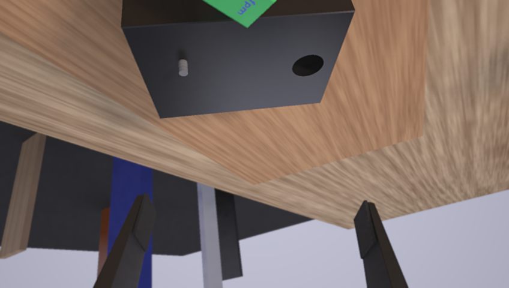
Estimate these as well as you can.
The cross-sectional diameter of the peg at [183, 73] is 0.4 cm.
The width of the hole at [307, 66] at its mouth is 1.7 cm.
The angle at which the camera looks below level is 27 deg.
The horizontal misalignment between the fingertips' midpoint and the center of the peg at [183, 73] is 2.8 cm.
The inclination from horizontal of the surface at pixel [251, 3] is 0 deg.
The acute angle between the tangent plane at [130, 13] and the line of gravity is 0 deg.
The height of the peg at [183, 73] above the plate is 0.7 cm.
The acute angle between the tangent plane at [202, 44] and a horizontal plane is 0 deg.
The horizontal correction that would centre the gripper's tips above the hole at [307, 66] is 3.9 cm.
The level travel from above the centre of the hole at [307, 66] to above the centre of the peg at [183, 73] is 6.6 cm.
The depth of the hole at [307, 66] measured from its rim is 0.8 cm.
